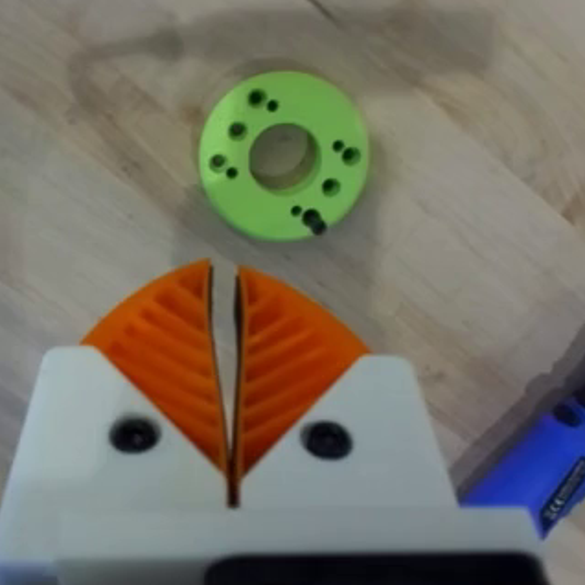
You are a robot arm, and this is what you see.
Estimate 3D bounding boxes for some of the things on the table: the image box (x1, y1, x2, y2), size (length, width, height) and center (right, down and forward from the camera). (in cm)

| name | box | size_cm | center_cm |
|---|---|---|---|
| green round disc | [199, 72, 370, 241] | [8.7, 8.6, 2.1] | [-0.5, -7.4, 36.0] |

